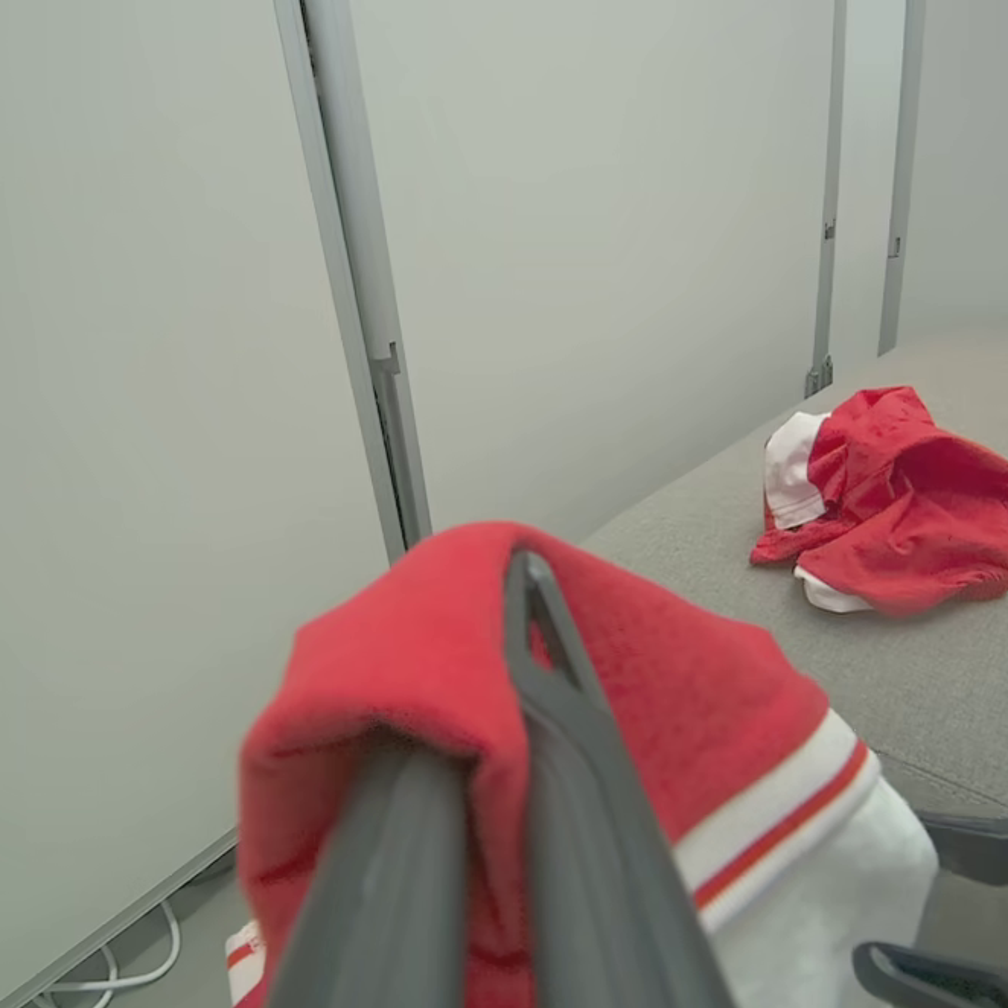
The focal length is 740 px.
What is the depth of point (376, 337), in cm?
77.1
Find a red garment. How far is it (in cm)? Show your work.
Pixel: (915, 538)
Edge pixels: (867, 600), (935, 424)
Size in pixels = sqrt((935 - 867)**2 + (600 - 424)**2) = 189 px
Actual size ~ 12.5 cm
Depth = focal length * actual size / size in pixels = 740 * 12.5 / 189 = 48.9 cm
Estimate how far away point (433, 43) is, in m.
0.730
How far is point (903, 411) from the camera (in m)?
0.510
